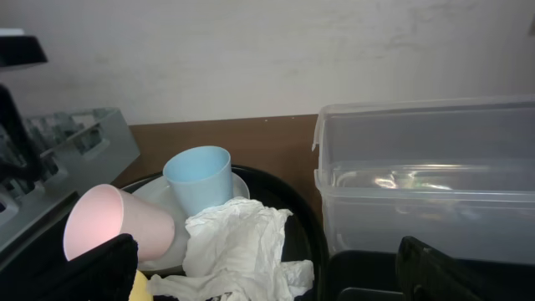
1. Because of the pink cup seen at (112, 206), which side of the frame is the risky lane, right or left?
left
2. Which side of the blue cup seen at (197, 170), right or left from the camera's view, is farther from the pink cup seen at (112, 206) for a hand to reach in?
right
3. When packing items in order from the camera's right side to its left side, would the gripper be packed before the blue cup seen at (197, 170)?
yes
